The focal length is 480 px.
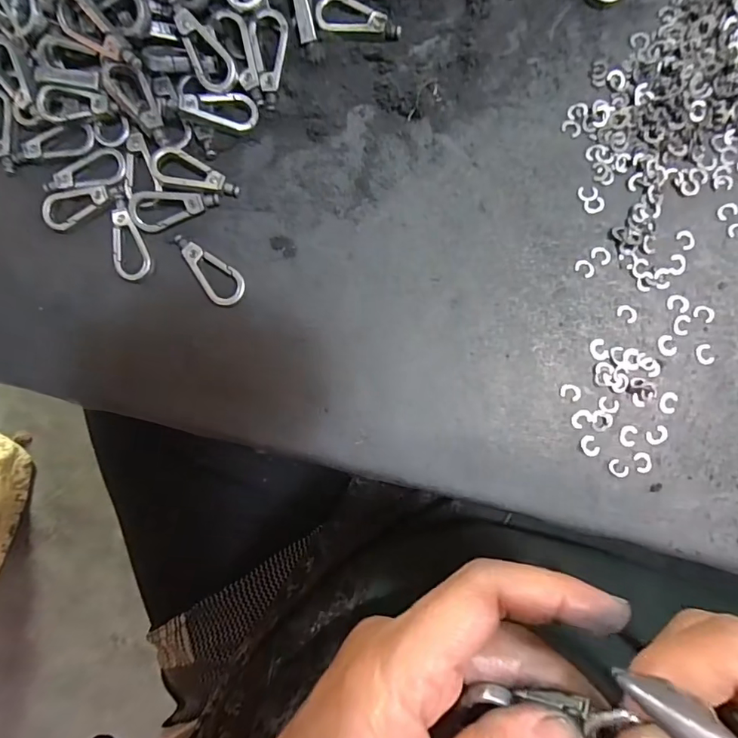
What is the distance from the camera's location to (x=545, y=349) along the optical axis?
0.193 m

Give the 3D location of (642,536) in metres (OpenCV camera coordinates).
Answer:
(0.109, 0.067, 0.189)

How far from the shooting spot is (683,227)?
19.0 centimetres

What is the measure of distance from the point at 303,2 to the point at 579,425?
204 millimetres

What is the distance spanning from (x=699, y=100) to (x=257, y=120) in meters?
0.175

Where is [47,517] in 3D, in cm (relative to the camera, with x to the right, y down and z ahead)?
(-63.4, 29.2, 93.6)

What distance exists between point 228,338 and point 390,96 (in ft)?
0.400

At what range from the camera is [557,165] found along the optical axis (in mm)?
195

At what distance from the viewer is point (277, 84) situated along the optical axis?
0.649ft

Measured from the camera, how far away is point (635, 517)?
7.46 inches

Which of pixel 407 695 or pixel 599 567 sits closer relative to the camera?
pixel 407 695

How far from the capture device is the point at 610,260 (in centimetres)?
19.2

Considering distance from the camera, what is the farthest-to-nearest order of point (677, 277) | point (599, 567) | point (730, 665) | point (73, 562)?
point (73, 562) > point (599, 567) > point (677, 277) > point (730, 665)

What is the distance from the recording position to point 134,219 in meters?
0.201

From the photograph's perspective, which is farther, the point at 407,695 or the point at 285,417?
the point at 285,417

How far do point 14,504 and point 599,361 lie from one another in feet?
3.493

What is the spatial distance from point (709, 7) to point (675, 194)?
7.2 cm

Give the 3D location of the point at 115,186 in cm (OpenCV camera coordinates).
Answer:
(-10.9, -7.8, 20.4)

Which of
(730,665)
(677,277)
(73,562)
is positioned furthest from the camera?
(73,562)

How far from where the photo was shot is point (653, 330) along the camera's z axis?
0.623ft

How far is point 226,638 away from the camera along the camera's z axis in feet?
1.035

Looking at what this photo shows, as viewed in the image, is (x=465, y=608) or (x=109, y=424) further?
(x=109, y=424)

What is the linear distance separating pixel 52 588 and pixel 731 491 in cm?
112.1
